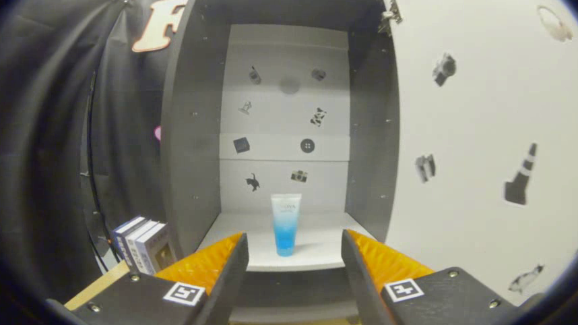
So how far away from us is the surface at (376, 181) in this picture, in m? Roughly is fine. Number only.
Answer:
0.41
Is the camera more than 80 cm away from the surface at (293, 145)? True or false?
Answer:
false
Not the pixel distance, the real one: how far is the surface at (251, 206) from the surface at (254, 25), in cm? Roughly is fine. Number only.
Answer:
59
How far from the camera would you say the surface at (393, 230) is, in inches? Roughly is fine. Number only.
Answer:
13
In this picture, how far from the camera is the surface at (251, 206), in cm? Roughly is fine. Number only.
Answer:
58
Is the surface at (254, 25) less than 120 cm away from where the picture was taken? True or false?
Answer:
true
